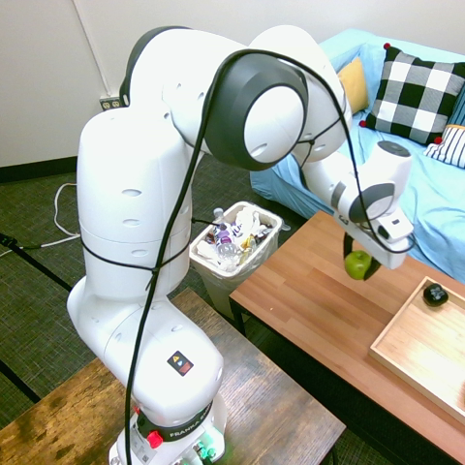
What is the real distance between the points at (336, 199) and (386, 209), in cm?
9.7
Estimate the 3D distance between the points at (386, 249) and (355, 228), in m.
0.098
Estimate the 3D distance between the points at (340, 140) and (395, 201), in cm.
29.7
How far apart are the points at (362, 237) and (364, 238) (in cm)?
0.6
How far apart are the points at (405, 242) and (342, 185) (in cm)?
20.4
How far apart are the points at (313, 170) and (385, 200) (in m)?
0.144
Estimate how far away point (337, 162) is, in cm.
71.4
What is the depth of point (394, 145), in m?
0.705
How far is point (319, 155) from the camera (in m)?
0.520
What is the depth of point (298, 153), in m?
0.524
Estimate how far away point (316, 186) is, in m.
0.737
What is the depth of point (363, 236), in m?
0.863
